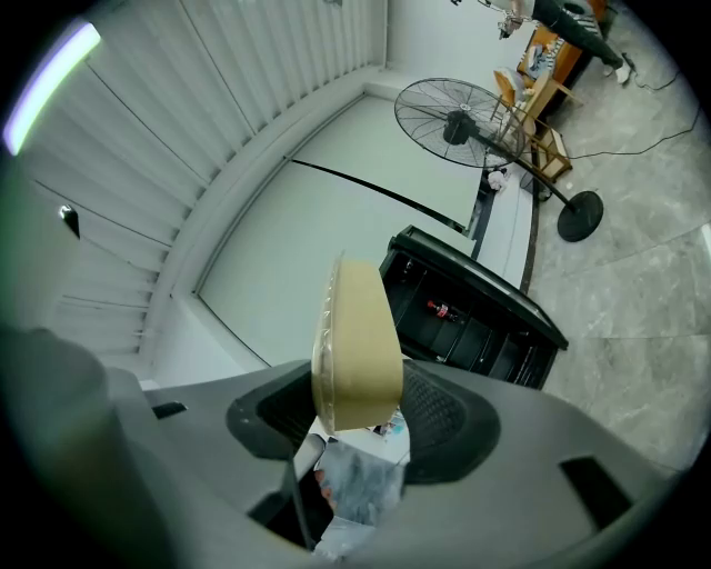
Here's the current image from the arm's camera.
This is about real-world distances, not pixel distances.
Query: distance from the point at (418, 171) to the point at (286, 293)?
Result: About 164.3cm, straight-line.
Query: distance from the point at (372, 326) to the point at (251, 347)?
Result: About 160.2cm, straight-line.
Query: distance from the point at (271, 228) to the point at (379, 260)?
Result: About 107.8cm, straight-line.
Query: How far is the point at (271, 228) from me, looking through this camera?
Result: It's 147.1cm away.
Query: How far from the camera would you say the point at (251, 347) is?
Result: Maybe 128.3cm.
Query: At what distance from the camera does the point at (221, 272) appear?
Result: About 147.7cm from the camera.
